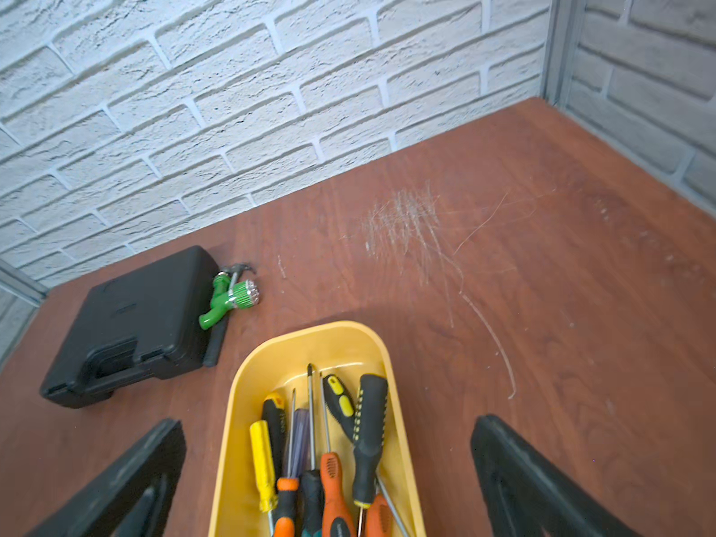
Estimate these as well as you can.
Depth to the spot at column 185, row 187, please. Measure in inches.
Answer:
22.8in
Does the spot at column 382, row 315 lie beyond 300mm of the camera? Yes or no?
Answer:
yes
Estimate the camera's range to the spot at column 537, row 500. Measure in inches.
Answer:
3.0in
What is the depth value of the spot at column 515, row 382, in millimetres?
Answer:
307mm
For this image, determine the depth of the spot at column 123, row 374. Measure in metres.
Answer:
0.386m
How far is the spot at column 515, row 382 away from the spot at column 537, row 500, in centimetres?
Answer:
26.0cm
